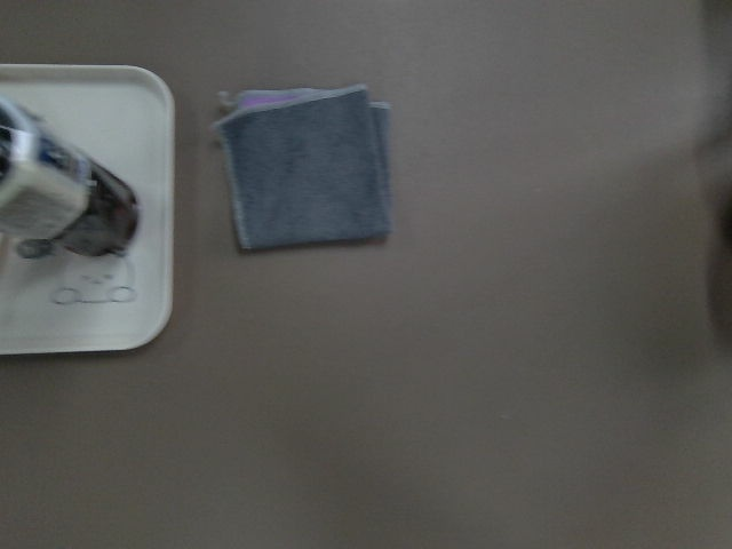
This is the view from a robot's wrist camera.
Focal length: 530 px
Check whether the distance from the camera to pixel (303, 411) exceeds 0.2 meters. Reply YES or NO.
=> YES
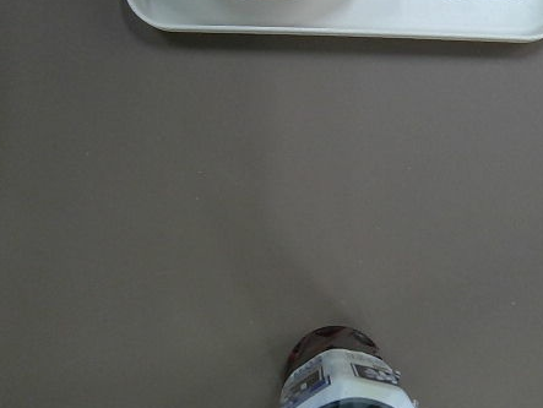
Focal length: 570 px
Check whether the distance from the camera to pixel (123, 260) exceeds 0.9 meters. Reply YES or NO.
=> NO
